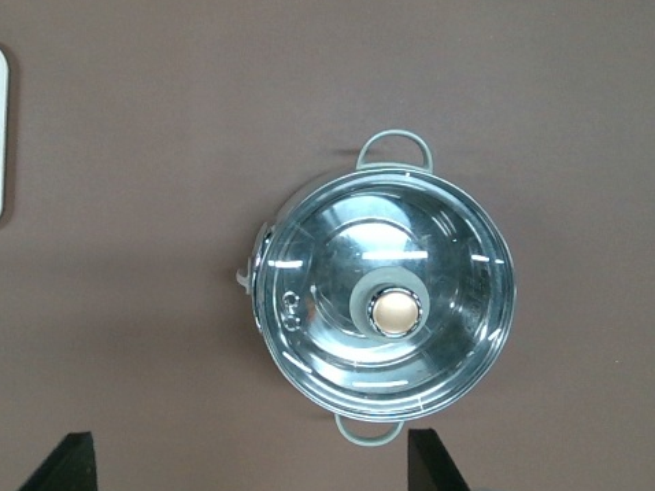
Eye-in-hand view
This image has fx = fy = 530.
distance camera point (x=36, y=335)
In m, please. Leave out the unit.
0.613
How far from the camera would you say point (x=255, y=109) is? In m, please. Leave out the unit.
0.600
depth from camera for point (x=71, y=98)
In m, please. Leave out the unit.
0.585
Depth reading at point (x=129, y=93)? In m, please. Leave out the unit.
0.589
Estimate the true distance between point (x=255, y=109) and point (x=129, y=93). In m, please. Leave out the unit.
0.145
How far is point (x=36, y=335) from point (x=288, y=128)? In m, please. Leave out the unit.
0.391
